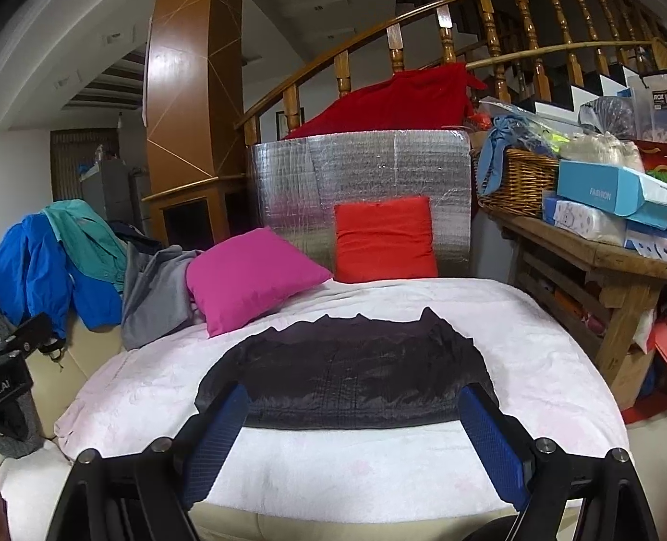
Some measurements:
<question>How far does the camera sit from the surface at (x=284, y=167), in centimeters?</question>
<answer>Depth: 130.2 centimeters.</answer>
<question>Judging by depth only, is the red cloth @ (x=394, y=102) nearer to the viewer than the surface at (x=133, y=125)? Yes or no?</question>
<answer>Yes.</answer>
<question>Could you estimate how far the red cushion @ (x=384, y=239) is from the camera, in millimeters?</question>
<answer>Maybe 1182 millimeters.</answer>
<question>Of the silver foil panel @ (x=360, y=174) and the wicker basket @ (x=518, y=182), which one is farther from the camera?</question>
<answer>The more distant is the silver foil panel.</answer>
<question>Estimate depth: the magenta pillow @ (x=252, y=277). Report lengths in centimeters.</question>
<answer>Approximately 85.2 centimeters.</answer>
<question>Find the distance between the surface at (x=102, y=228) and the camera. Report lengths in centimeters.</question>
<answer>Close to 82.1 centimeters.</answer>
